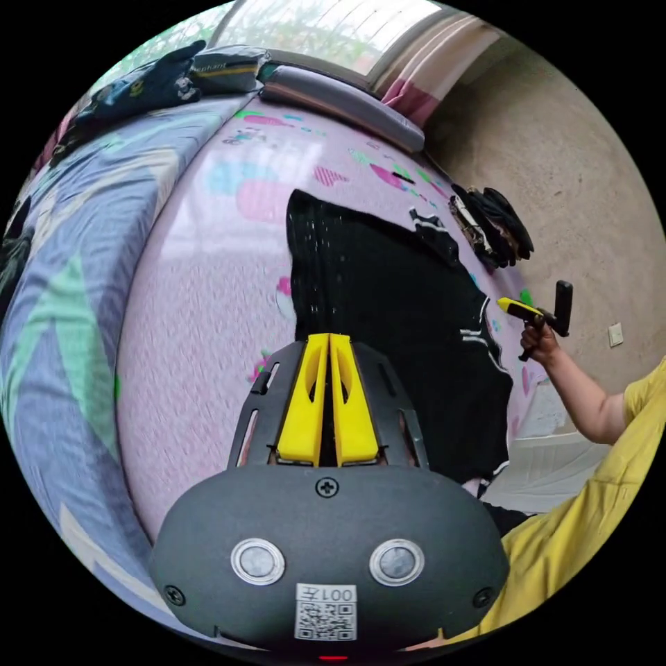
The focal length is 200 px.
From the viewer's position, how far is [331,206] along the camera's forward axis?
0.287 m

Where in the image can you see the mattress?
[208, 277]
